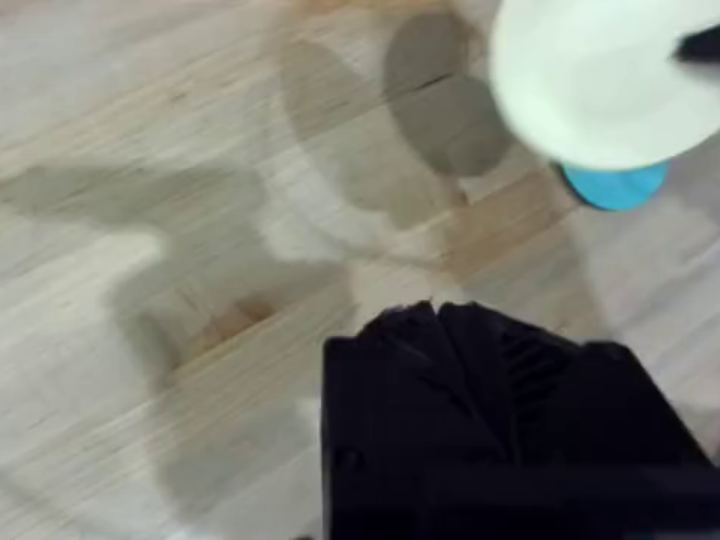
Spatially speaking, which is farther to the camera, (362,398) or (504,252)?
(504,252)

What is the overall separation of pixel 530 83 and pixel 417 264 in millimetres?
156

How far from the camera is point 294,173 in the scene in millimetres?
353

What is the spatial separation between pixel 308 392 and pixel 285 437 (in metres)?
0.033

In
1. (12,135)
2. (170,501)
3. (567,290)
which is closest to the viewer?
(12,135)

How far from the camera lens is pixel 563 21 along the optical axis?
0.255 metres

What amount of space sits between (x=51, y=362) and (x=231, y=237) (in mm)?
128

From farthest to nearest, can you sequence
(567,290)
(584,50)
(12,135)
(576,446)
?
(567,290)
(12,135)
(584,50)
(576,446)

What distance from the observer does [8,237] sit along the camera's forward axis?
0.290 m

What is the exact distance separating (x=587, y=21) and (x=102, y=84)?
255 millimetres

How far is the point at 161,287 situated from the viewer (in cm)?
32.4

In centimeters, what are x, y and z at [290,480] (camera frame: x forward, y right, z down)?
(35.9, -4.7, 14.0)

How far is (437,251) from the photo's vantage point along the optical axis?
1.302 ft

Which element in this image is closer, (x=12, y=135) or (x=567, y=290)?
(x=12, y=135)

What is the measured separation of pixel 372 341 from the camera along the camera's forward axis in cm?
16.9

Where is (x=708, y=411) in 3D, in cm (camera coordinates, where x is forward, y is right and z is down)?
(50.3, 30.2, 12.4)

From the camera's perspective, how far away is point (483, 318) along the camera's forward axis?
183 mm

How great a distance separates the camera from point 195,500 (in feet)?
1.103

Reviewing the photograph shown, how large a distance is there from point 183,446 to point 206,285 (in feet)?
0.333

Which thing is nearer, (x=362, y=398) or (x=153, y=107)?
(x=362, y=398)

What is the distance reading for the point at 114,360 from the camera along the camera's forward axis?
315mm

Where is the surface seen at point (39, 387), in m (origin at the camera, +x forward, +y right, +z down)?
(0.300, -0.185, 0.068)

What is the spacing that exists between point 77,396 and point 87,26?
215 mm
